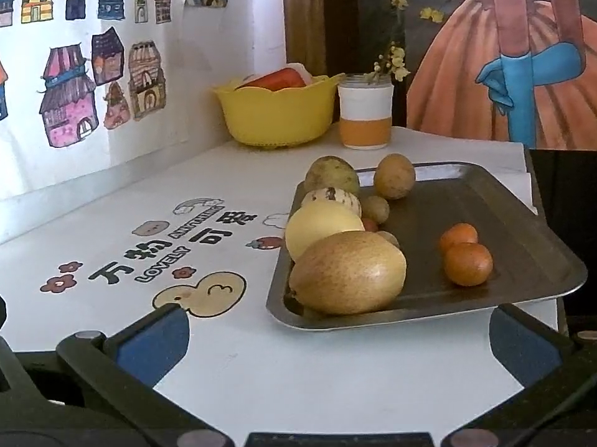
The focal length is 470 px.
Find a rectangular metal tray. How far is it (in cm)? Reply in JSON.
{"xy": [536, 265], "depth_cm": 30.5}
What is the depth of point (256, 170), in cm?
61.2
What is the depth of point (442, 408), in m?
0.20
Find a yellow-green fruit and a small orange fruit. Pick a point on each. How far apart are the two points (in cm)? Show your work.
Yellow-green fruit: at (349, 273), depth ≈ 25.6 cm
Small orange fruit: at (466, 262), depth ≈ 29.1 cm
Difference across the image ≈ 7.6 cm
Depth difference = 29.1 - 25.6 = 3.5 cm
Distance = sqrt(difference across the image^2 + depth difference^2) = sqrt(7.6^2 + 3.5^2) = 8.4 cm
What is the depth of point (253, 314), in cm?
28.9
